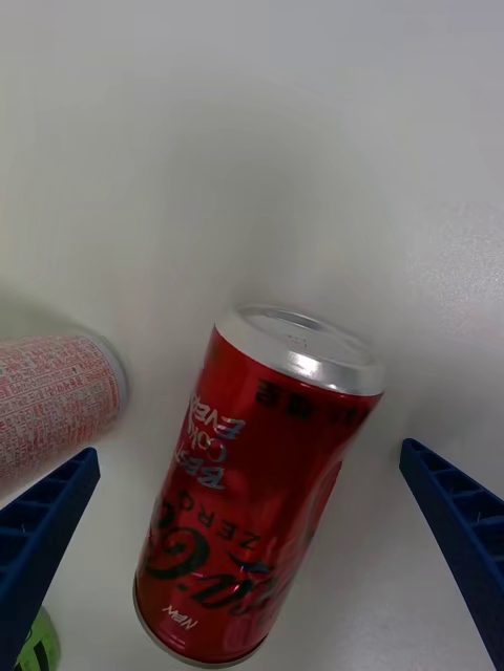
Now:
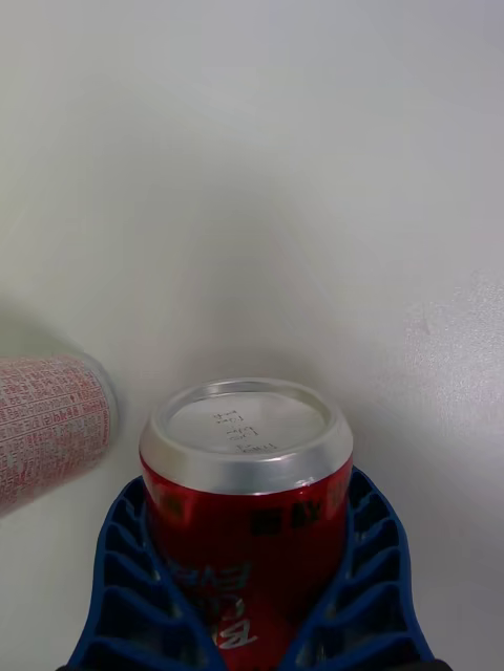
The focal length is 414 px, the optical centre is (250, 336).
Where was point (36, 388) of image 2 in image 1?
[36, 364]
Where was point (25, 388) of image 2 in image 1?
[26, 365]
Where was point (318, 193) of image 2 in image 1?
[277, 128]
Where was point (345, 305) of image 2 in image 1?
[320, 239]
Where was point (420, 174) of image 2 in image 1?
[378, 86]
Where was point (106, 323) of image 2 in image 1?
[100, 295]
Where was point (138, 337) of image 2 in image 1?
[130, 304]
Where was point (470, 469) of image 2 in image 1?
[466, 385]
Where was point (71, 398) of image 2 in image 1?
[73, 370]
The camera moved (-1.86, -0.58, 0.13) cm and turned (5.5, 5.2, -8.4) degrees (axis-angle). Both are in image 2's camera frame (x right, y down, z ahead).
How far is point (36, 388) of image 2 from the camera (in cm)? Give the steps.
Match in image 1: (36, 364)
Lens distortion: small
Corrected for the turn = (36, 364) rotated by (-5.5, -5.2, 8.4) degrees = (-21, 370)
Shift in x = -21 - 36 = -57 px
Pixels from centre = -21 - 250 = -271 px
Depth = (focal length · move right - pixels from centre · move ahead) / shift = (414 · (-1.86) - (-271) · 0.13) / (-57) = (-770.04 - (-35.23)) / (-57) = -734.81 / (-57) = 12.9 cm
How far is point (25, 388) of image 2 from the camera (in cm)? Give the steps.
Match in image 1: (26, 365)
Lens distortion: small
Corrected for the turn = (26, 365) rotated by (-5.5, -5.2, 8.4) degrees = (-32, 370)
Shift in x = -32 - 25 = -57 px
Pixels from centre = -32 - 250 = -282 px
Depth = (focal length · move right - pixels from centre · move ahead) / shift = (414 · (-1.86) - (-282) · 0.13) / (-57) = (-770.04 - (-36.66)) / (-57) = -733.38 / (-57) = 12.9 cm
